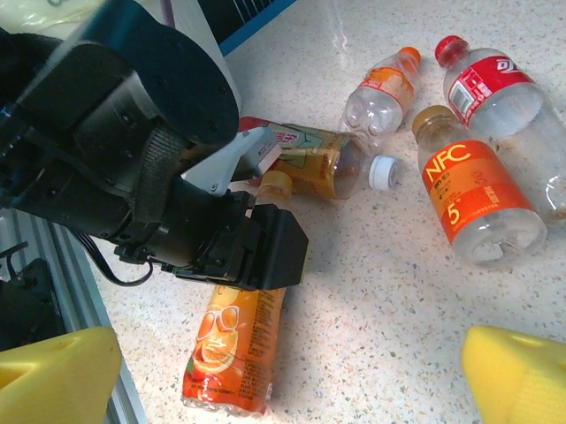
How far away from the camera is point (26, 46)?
0.136 meters

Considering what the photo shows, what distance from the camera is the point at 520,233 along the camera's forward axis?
23.0 centimetres

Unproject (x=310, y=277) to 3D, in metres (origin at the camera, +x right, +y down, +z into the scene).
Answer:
(0.024, 0.057, 0.315)

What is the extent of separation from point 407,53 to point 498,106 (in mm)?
151

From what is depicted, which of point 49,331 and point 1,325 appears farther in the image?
point 49,331

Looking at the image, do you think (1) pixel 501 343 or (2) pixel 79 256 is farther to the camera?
(2) pixel 79 256

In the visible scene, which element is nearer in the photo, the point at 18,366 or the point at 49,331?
the point at 18,366

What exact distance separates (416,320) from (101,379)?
23.3 centimetres

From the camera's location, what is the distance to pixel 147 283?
0.382 metres

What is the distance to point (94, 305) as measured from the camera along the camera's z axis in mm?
394

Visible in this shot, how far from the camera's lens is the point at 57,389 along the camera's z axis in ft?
0.230

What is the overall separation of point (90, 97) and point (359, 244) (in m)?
0.246

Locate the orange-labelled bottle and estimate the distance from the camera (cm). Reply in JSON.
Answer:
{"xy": [232, 358], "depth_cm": 22.9}

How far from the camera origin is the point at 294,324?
295mm

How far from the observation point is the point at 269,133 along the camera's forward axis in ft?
0.904

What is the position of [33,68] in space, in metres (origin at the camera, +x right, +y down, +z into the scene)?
(-0.099, -0.058, 0.135)

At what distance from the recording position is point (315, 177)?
31.9 centimetres

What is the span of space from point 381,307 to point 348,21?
1.549ft
